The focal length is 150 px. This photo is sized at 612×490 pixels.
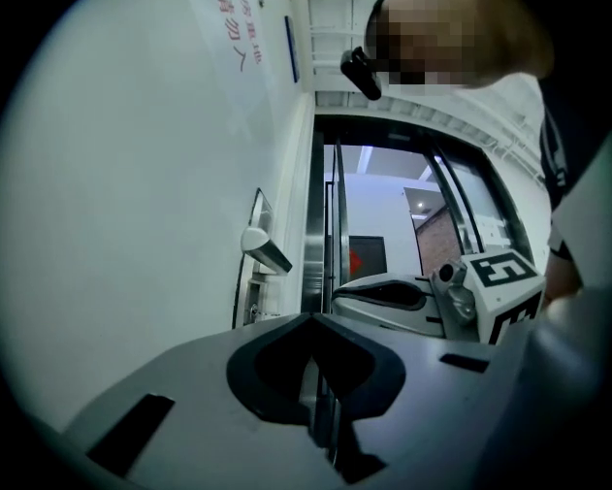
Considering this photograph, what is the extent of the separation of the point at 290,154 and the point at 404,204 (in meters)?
4.139

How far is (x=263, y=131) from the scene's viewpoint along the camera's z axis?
0.235 meters

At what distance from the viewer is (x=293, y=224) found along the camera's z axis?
1.169 feet

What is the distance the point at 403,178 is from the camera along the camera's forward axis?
11.743ft

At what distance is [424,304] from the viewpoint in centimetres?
11.1

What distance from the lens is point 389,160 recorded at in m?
3.296

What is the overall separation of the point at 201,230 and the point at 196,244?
0.015 meters

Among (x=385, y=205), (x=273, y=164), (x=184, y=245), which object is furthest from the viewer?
(x=385, y=205)

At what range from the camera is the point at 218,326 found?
0.145 m

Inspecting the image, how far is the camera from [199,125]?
0.098 m

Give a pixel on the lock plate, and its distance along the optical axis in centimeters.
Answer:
(255,291), 21.6 centimeters

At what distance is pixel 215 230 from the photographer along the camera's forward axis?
5.83 inches

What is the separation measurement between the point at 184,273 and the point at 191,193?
72 millimetres

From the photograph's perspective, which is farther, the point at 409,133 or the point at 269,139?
the point at 409,133

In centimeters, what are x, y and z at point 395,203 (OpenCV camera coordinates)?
(235.1, -110.2, 343.2)

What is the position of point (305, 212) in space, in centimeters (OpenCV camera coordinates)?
(-0.3, -9.7, 43.3)

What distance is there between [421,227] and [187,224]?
15.825 feet

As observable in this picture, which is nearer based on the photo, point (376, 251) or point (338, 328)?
point (338, 328)
